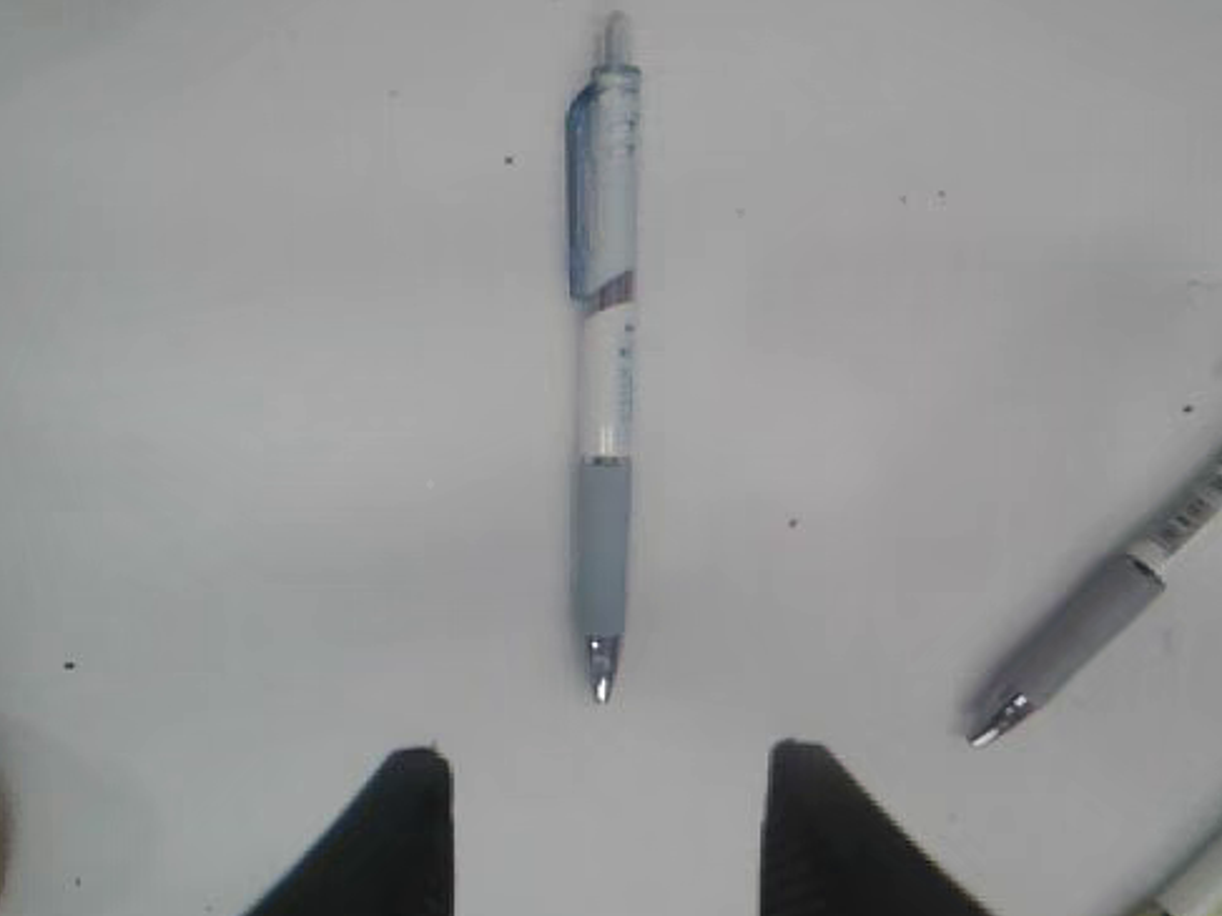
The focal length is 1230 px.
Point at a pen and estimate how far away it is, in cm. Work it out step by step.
Position in the image: (603, 114)
Edge pixels: (603, 38), (603, 701)
Apparent span = 701 - 38 = 663 px
Actual span ≈ 14.7 cm
Depth = focal length · actual span / apparent span = 1230 · 14.7 / 663 = 27.3 cm
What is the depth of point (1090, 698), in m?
0.291
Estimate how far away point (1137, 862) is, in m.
0.295
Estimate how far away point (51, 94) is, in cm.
26.8
